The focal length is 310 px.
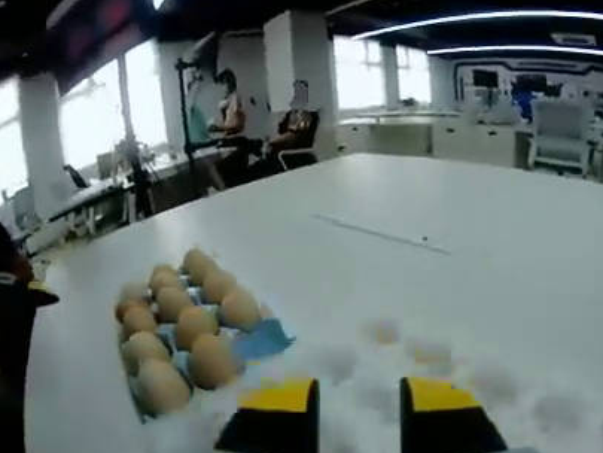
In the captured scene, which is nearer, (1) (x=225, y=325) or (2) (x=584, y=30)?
(1) (x=225, y=325)

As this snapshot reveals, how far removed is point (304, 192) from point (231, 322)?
0.552 meters

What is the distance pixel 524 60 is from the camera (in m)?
4.756

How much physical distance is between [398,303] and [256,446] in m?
0.278

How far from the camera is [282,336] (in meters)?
0.263

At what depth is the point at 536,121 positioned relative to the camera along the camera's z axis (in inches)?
71.20

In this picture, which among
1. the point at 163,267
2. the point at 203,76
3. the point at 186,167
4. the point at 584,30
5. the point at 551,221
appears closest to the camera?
the point at 163,267

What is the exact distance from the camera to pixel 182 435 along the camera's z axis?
17.0 cm

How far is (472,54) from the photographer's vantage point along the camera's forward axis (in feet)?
18.571

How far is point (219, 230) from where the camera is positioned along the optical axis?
0.620 metres

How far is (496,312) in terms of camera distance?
10.28 inches

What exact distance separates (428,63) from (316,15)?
10.944ft

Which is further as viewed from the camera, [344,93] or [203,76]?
[344,93]

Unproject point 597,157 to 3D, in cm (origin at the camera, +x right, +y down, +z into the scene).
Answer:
(218.8, -56.0, 151.8)

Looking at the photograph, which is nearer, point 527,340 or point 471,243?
point 527,340

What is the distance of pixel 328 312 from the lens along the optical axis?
1.055ft

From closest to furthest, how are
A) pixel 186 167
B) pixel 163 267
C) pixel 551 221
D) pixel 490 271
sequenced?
1. pixel 490 271
2. pixel 163 267
3. pixel 551 221
4. pixel 186 167

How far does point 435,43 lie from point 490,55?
1312 mm

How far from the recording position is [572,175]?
1.670 meters

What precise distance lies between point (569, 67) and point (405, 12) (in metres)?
3.632

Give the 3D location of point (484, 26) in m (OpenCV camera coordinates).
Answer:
(3.395, -4.079, 4.472)

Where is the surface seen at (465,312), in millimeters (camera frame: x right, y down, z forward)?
(162, 87, 275)

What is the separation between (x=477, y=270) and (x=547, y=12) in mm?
5034
